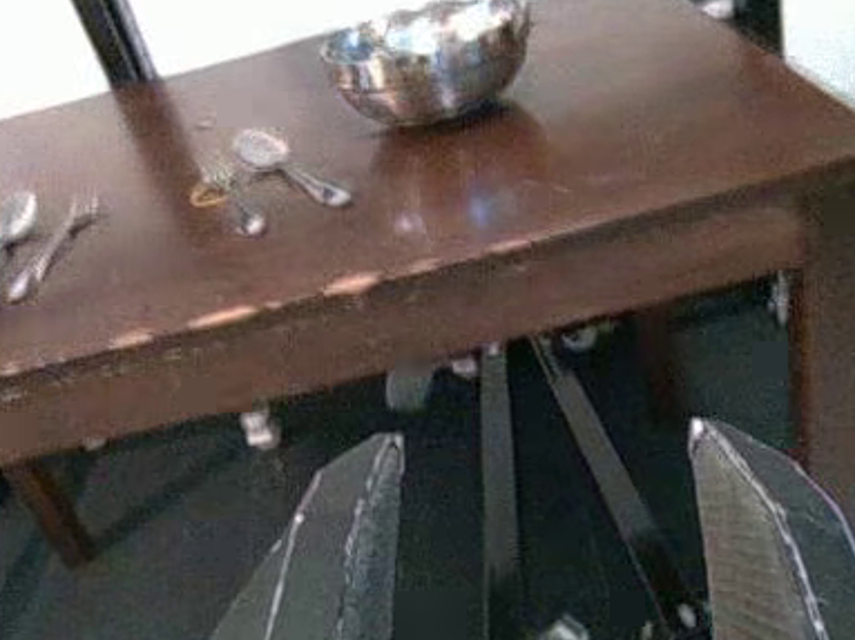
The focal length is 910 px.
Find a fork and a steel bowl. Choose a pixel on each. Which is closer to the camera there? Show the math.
Fork: pixel (81, 212), depth ≈ 69.4 cm
Steel bowl: pixel (414, 68), depth ≈ 61.3 cm
Depths: 61.3 < 69.4
Closer: steel bowl
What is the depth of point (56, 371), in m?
0.506
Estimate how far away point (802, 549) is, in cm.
7.9
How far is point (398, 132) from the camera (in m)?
0.668
